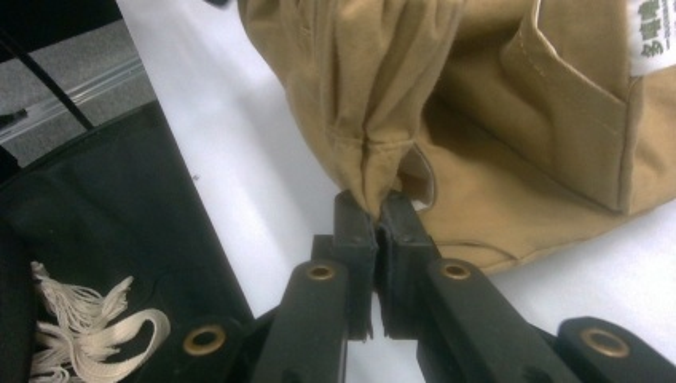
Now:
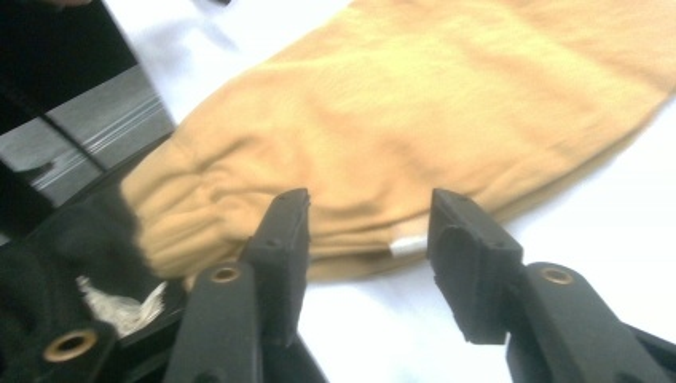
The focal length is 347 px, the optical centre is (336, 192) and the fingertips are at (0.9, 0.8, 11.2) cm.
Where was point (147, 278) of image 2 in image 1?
[112, 269]
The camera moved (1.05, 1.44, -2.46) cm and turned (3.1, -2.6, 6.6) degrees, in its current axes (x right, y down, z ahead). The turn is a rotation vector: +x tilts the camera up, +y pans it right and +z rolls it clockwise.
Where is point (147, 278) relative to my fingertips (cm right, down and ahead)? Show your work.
In image 1: (112, 269)
Lens distortion: small
With the camera's turn undone = (112, 269) rotated by (-3.1, 2.6, -6.6) degrees = (142, 311)
Shift in y = 311 - 278 = 33 px
Pixels from centre = 311 - 192 = 119 px
Depth = (focal length * move down - pixels from centre * move ahead) / shift = (347 * 1.44 - 119 * (-2.46)) / 33 = (499.68 - (-292.74)) / 33 = 792.42 / 33 = 24.0 cm
Right of the camera = (x - centre x) * depth / focal length = (147 - 336) * 24.0 / 347 = -13.1 cm
Down from the camera = (y - centre y) * depth / focal length = (278 - 192) * 24.0 / 347 = 5.9 cm
From the fingertips = (right, down, depth) - fingertips = (-13.1, 5.9, 24.0) - (0.9, 0.8, 11.2) = (-14.0, 5.1, 12.8) cm
Is that point where the fingertips would close? no
